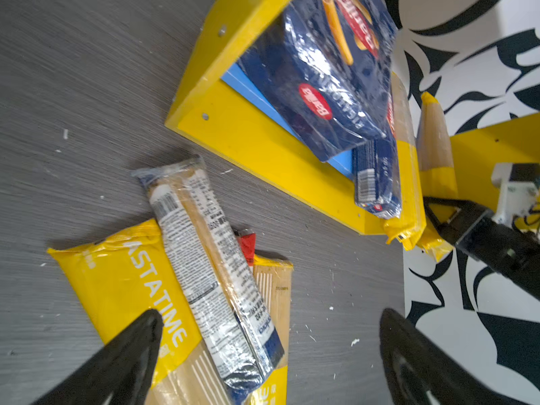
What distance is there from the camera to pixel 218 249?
271 mm

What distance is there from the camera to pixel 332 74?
0.569ft

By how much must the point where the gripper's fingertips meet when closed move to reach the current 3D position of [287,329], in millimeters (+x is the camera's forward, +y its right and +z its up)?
(266, 30, -138)

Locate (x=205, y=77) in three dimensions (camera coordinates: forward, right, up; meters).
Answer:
(0.201, -0.059, 0.107)

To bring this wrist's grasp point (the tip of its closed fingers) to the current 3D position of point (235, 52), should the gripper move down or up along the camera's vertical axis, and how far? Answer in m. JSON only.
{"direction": "up", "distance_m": 0.157}

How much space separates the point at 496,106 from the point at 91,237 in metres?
0.94

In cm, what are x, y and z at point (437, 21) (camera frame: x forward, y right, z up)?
(44.9, 34.1, 34.5)

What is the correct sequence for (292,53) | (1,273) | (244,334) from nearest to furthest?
(292,53), (1,273), (244,334)

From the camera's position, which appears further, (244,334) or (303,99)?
(244,334)

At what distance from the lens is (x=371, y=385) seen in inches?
20.95

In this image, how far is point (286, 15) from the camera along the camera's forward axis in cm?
15.1

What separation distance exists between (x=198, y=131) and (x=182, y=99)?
66 millimetres

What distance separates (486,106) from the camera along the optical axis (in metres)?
0.62

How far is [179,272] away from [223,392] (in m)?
0.14

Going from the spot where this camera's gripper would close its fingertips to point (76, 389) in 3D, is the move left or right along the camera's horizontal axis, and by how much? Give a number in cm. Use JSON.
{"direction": "left", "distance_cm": 4.8}

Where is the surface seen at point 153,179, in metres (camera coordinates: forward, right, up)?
(0.254, -0.133, 0.025)

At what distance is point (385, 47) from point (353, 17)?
77 mm

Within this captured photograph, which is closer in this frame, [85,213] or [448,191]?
[85,213]

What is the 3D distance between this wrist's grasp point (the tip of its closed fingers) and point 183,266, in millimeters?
182

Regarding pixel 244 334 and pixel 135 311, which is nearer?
pixel 135 311

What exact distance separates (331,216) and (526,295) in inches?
21.42

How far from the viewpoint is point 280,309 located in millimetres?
352

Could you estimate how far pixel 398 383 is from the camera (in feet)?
0.27

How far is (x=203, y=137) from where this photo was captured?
0.32 m

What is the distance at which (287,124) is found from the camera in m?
0.24

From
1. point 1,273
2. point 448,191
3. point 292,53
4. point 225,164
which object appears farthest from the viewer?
point 448,191

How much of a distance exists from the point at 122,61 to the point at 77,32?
0.147 ft
